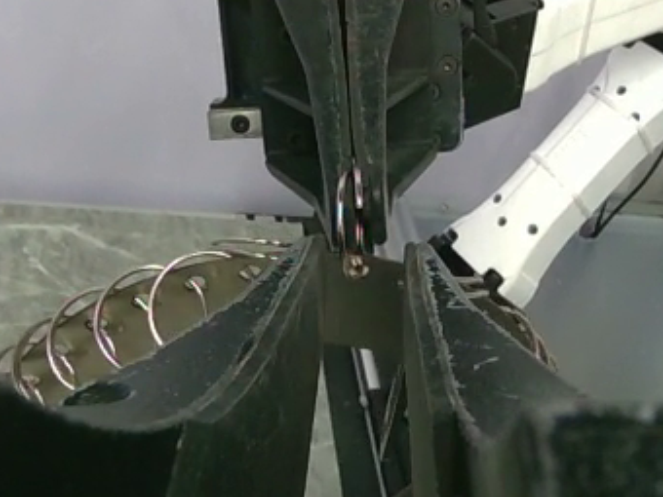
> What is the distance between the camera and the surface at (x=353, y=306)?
~16.7 centimetres
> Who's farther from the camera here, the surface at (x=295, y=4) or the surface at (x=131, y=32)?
The surface at (x=131, y=32)
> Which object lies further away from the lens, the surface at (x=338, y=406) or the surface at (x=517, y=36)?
The surface at (x=338, y=406)
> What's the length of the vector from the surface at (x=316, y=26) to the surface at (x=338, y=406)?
~46.5 centimetres
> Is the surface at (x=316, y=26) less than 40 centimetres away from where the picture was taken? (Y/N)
Y
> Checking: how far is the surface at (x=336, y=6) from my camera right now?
~18.1 centimetres
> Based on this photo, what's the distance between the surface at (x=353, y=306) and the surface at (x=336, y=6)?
~7.2 centimetres
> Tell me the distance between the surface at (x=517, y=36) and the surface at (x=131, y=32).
~44.8 centimetres
